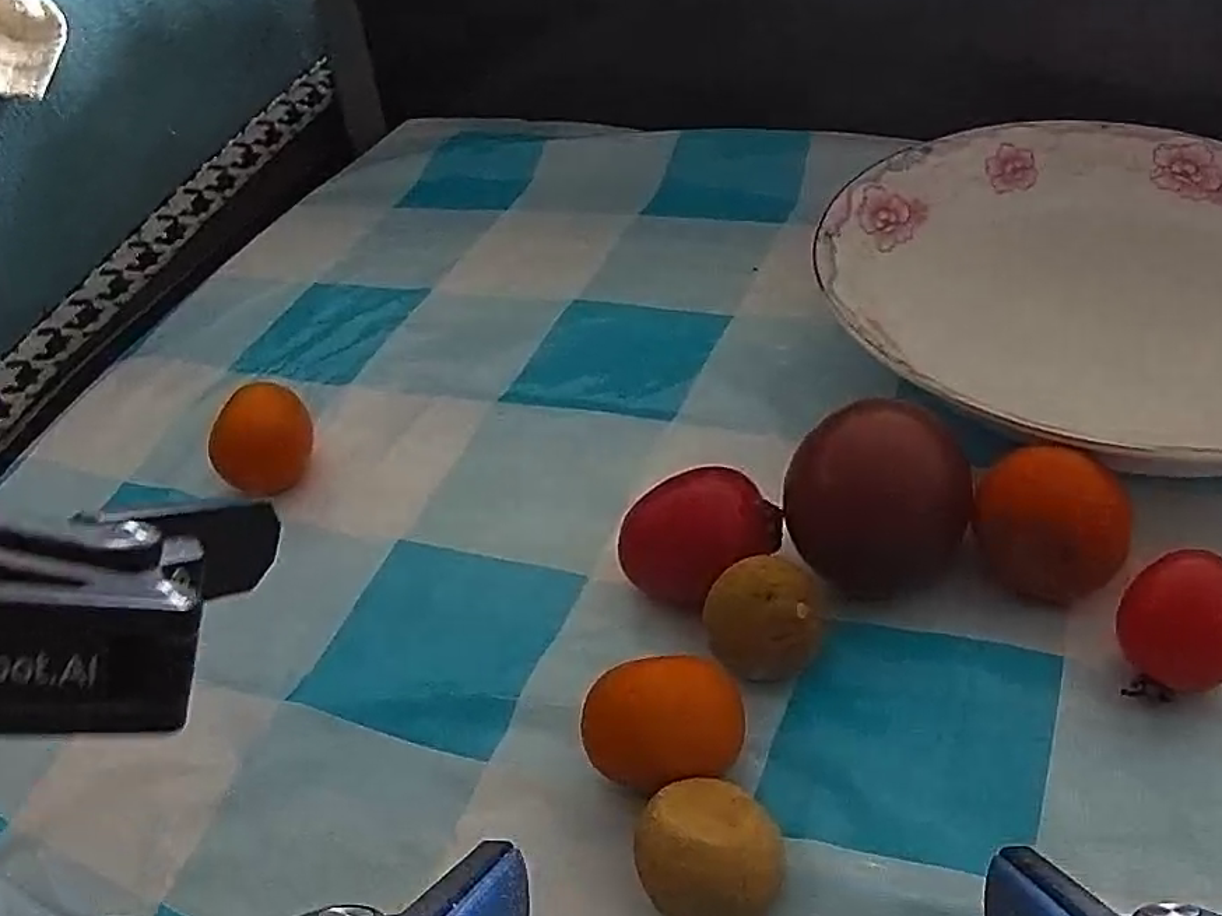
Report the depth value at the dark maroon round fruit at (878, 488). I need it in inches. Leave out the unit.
8.4
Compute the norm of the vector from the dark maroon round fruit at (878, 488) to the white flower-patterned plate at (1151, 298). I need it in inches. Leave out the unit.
5.5
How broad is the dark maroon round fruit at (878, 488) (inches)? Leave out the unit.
1.6
